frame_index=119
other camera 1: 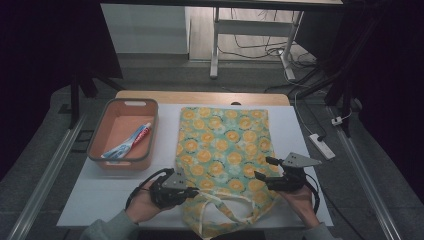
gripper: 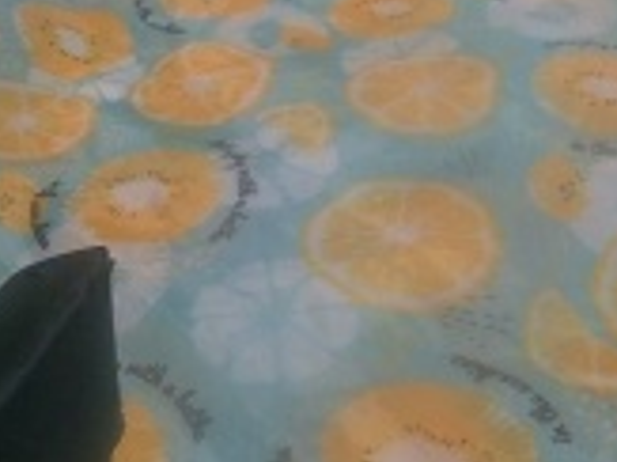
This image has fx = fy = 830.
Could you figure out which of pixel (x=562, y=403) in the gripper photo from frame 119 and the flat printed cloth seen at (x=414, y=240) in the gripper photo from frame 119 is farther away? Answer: the flat printed cloth seen at (x=414, y=240) in the gripper photo from frame 119
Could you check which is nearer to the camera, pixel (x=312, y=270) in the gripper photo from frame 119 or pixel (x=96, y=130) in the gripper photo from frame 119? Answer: pixel (x=312, y=270) in the gripper photo from frame 119
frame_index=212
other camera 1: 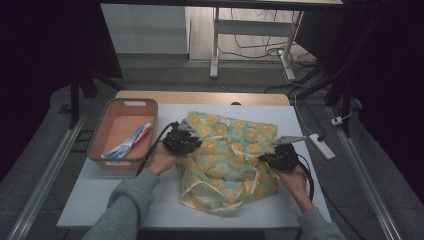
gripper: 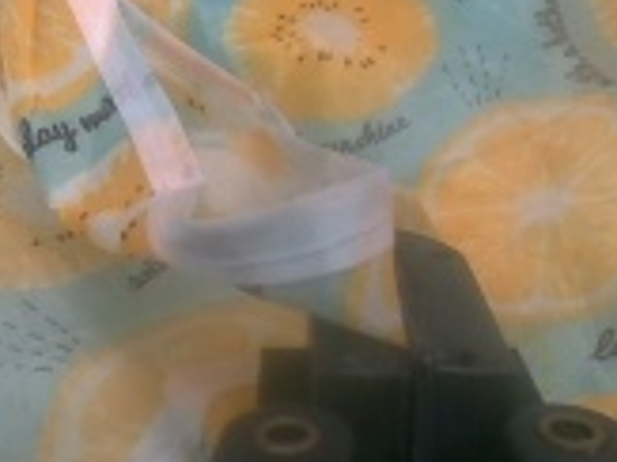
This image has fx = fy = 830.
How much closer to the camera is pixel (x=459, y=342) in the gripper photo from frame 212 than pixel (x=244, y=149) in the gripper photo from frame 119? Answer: 0.17 meters
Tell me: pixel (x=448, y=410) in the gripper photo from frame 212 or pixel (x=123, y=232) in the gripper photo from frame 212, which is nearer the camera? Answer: pixel (x=448, y=410) in the gripper photo from frame 212
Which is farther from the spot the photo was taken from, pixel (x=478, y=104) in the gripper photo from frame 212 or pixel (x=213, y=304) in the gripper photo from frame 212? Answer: pixel (x=478, y=104) in the gripper photo from frame 212
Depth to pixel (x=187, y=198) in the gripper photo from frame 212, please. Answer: ~0.13 meters
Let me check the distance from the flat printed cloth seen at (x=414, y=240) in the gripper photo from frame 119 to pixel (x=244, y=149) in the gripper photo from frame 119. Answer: ~0.07 meters
